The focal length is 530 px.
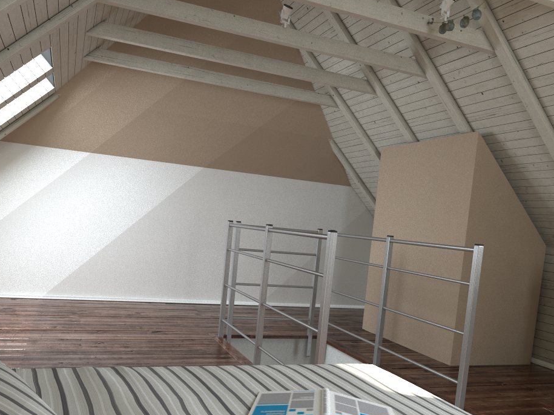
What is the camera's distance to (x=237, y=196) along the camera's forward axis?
522 cm

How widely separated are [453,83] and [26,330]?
3.15 metres

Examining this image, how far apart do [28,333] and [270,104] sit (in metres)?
2.76

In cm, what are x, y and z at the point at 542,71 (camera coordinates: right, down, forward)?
(140, -71, 290)

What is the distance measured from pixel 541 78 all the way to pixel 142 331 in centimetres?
290

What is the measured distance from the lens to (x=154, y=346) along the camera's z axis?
326 cm

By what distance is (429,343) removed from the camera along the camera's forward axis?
12.0 ft

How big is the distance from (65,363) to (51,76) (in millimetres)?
2127

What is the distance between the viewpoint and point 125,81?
4440 millimetres

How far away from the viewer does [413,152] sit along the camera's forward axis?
4.11 metres

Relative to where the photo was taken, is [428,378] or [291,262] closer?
[428,378]

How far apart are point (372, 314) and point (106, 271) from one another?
2380mm

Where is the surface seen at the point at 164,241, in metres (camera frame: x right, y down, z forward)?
(-1.05, 0.32, 4.96)

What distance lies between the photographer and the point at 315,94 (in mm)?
4604

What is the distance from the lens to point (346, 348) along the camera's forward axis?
3668mm

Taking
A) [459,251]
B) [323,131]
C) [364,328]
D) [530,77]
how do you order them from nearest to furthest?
[530,77] < [459,251] < [364,328] < [323,131]

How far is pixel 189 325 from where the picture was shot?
399 cm

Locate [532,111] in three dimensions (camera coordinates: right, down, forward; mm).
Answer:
(1440, -539, 3066)

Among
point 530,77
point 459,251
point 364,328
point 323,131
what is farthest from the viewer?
point 323,131

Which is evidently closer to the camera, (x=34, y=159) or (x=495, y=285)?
(x=495, y=285)

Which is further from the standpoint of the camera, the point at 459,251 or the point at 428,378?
the point at 459,251

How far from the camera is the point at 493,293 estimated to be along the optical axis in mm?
3555

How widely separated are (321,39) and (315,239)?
2.60 metres
